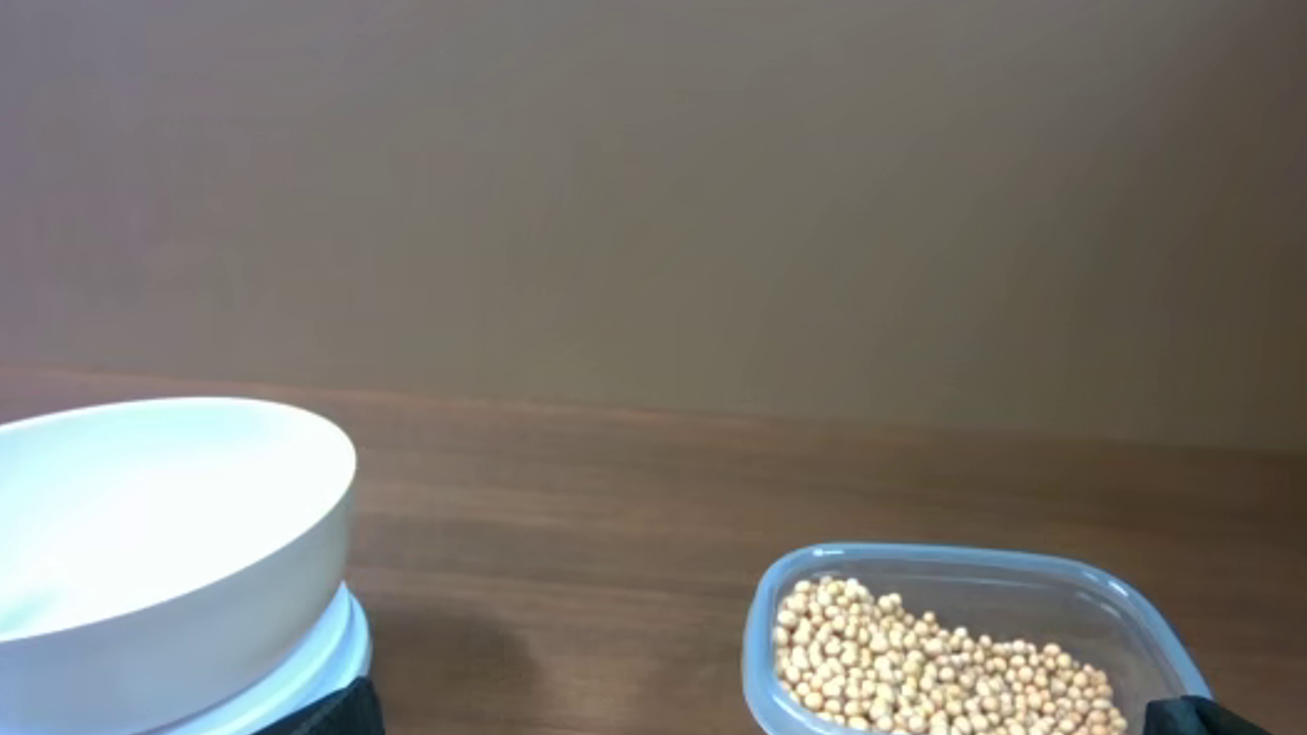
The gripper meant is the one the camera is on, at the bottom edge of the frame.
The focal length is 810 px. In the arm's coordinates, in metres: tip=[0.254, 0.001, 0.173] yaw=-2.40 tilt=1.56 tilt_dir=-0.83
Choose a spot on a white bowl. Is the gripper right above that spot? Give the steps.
White bowl: at (167, 500)
Where the gripper would land: below the image
Gap right in the image ≈ -0.263 m
Gap up in the image ≈ 0.235 m
Image right, in the arm's axes = (cos(yaw), sin(yaw)) = (cos(-2.40), sin(-2.40)) = (-0.737, -0.675)
Image up, in the arm's axes = (-sin(yaw), cos(yaw)) = (0.675, -0.737)
Move = gap right × image right + gap up × image up = -0.263 × (-0.737, -0.675) + 0.235 × (0.675, -0.737) = (0.352, 0.004) m
Goal = tip + move = (0.254, 0.001) + (0.352, 0.004) = (0.606, 0.005) m
Distance to move = √(0.352² + 0.004²) = 0.352 m
Lined up (within 0.02 m)? 0.352 ≥ 0.02, so no
